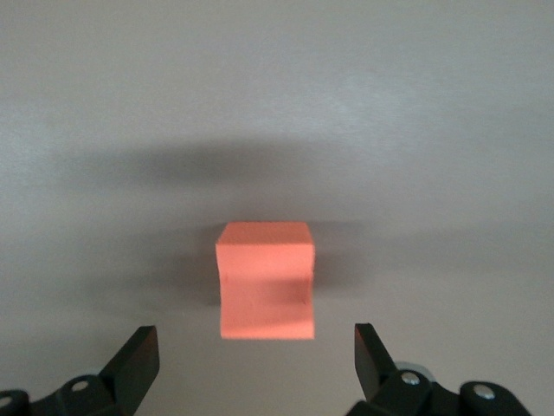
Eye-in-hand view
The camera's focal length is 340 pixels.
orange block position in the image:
x=264, y=279
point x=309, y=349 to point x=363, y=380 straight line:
15.3 cm
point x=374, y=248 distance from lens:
26.3 cm
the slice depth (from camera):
Slice not found
